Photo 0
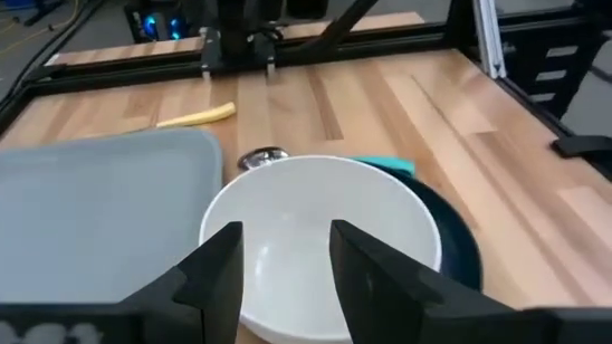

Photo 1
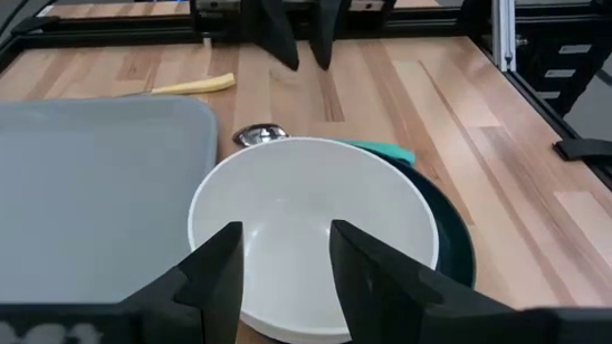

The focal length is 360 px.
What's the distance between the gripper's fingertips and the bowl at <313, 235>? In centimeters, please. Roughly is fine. 18
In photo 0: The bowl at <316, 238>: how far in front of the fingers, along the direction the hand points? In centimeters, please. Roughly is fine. 17
